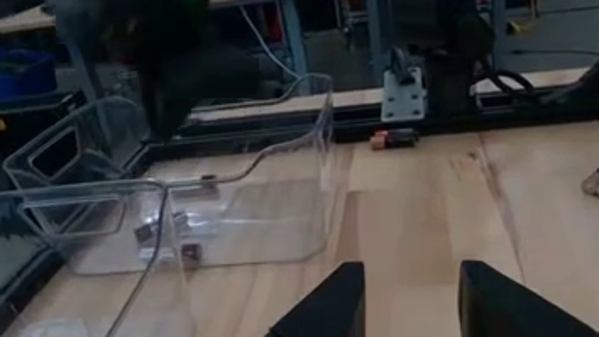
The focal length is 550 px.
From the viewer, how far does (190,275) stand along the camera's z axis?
0.452m

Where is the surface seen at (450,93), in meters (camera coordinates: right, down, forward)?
(0.169, -0.083, 0.600)

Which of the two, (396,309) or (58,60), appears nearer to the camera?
(396,309)

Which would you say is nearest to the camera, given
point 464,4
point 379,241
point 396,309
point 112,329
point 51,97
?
point 396,309

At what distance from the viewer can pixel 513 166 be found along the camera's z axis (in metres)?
0.513

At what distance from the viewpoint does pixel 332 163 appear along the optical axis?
0.592 m

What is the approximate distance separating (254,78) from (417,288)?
187 millimetres

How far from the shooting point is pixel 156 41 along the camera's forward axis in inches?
15.55

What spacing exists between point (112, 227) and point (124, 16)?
15.7cm

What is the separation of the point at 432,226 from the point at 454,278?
0.239 ft

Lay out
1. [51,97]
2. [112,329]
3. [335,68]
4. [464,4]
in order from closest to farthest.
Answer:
[112,329] → [464,4] → [51,97] → [335,68]

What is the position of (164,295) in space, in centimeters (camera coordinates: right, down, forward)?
(-10.2, 9.8, 43.0)

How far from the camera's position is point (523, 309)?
0.078 meters

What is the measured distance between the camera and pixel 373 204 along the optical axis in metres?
0.498

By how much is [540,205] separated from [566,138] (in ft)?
0.467

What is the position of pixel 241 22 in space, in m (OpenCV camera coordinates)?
(-0.311, -0.798, 3.099)

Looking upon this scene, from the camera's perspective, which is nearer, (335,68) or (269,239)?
(269,239)

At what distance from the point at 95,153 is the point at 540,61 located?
286.6 cm

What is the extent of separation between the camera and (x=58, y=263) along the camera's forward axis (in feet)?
1.618

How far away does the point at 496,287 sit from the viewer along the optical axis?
8.8cm

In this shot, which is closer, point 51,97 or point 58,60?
point 51,97

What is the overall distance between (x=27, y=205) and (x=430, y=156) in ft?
1.198

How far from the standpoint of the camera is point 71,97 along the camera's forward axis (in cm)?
232.3
